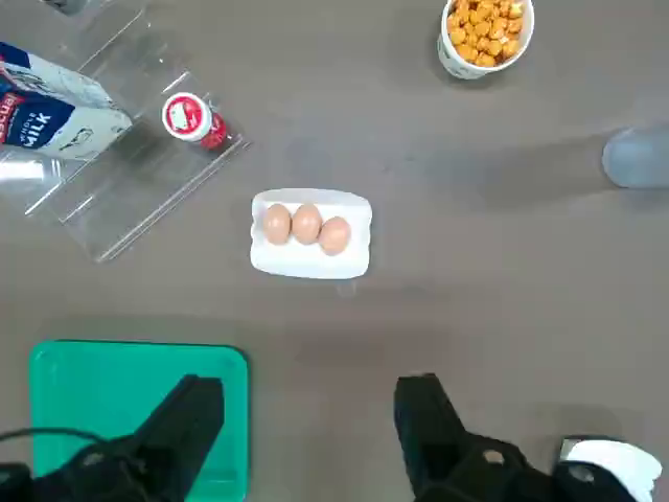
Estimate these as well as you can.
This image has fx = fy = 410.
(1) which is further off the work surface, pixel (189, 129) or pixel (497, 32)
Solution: Pixel (189, 129).
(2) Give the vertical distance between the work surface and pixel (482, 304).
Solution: Around 0 millimetres.
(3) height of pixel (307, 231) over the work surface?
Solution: Around 34 millimetres.
